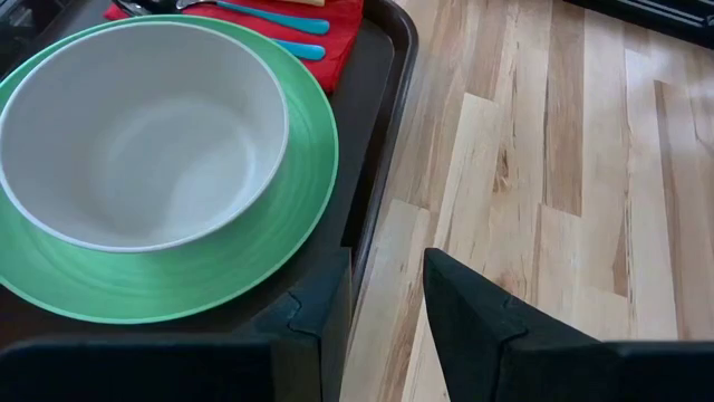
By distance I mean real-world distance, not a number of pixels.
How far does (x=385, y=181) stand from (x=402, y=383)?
6.36 inches

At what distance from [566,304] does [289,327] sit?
12.14 inches

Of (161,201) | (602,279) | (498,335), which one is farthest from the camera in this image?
(602,279)

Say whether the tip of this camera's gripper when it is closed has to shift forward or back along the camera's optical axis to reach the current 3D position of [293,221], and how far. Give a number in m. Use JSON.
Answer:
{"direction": "forward", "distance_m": 0.149}

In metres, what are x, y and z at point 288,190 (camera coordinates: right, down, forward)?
(-0.054, -0.011, 0.275)

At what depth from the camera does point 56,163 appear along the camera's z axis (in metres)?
0.25

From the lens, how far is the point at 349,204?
30.4cm

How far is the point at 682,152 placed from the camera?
15.31 inches

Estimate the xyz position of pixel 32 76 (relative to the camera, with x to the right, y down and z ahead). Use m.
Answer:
(-0.205, -0.080, 0.224)

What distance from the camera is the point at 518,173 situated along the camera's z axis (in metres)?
0.35

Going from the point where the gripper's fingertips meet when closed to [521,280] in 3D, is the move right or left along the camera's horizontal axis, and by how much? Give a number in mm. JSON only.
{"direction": "right", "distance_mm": 126}

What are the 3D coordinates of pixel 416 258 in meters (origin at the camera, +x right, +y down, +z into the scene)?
(0.047, 0.044, 0.298)

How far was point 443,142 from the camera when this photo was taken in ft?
1.15

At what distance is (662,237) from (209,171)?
0.41m

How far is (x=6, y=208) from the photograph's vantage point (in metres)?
0.25

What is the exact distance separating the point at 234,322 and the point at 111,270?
9.2 cm

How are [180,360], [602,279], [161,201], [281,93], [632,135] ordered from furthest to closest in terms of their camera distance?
[632,135], [602,279], [161,201], [281,93], [180,360]

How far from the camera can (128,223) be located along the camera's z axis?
26.1 cm

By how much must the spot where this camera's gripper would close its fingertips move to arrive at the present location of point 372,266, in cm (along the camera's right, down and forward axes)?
(0.0, 3.0, 18.0)

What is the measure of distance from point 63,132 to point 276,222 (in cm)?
15.7

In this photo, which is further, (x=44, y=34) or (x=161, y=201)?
(x=44, y=34)

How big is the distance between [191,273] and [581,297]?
0.31m

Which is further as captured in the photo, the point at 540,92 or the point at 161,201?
the point at 540,92

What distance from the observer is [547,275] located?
1.013 feet

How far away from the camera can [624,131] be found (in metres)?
0.39

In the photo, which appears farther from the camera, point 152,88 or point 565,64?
point 565,64

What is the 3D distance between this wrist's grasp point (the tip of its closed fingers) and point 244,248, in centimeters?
18.0
